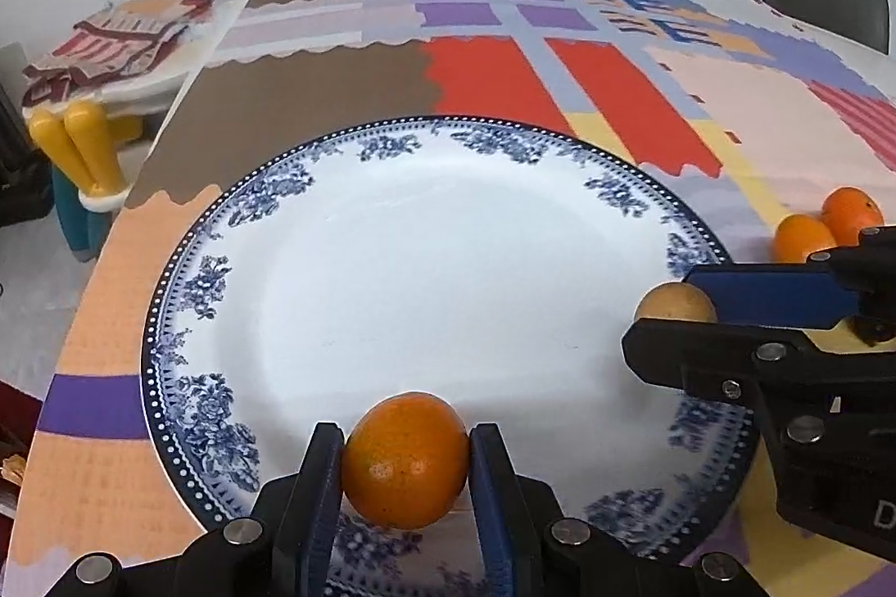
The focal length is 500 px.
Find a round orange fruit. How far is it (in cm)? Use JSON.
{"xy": [409, 450], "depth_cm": 10.6}
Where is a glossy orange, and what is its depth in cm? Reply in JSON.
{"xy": [800, 236], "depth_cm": 16.4}
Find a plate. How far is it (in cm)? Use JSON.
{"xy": [472, 261], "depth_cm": 18.6}
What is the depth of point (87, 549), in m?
0.119
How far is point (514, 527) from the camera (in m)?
0.080
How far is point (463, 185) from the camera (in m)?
0.213
